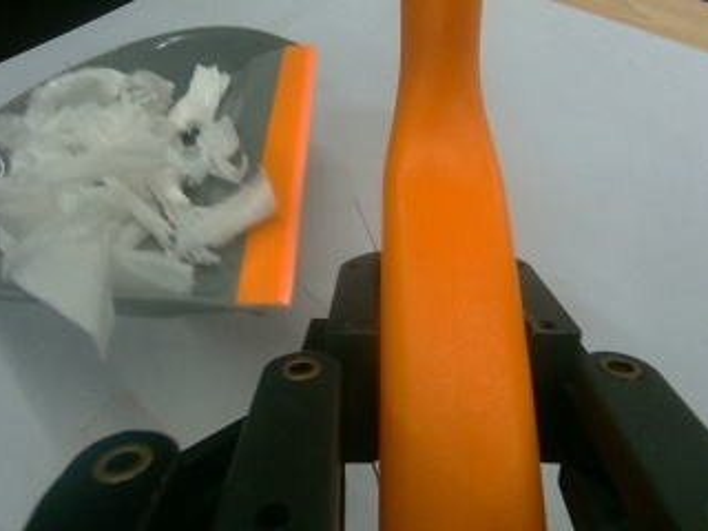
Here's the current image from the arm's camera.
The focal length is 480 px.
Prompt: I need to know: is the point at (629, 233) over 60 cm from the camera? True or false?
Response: false

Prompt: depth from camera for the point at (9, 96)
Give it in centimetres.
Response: 38.7 cm, roughly.

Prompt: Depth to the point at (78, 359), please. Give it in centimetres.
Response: The depth is 24.2 cm.

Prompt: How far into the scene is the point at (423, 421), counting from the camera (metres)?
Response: Roughly 0.069 m.

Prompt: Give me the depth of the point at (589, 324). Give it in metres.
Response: Roughly 0.209 m from the viewpoint.

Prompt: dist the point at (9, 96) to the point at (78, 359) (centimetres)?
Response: They're about 26.3 cm apart.

